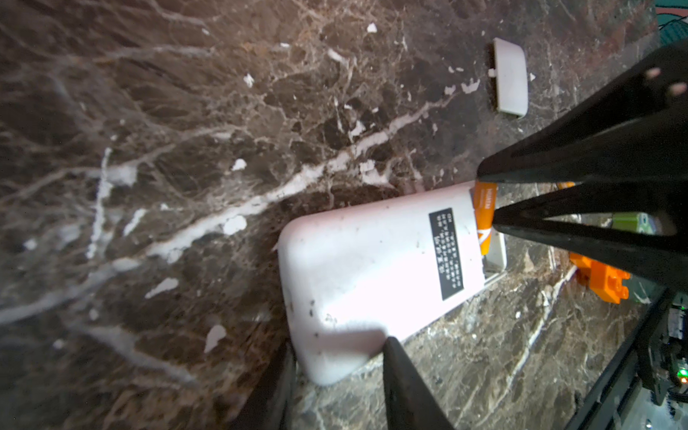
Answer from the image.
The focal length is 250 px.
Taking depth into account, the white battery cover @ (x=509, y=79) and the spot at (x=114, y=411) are 25.6 centimeters apart.
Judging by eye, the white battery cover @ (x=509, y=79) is 17.9 centimeters from the camera.
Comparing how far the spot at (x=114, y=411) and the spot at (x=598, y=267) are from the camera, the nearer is the spot at (x=114, y=411).
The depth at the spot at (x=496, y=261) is 15.5 centimeters.
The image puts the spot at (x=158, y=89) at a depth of 8.0 centimeters.
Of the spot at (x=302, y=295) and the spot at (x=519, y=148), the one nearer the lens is the spot at (x=302, y=295).
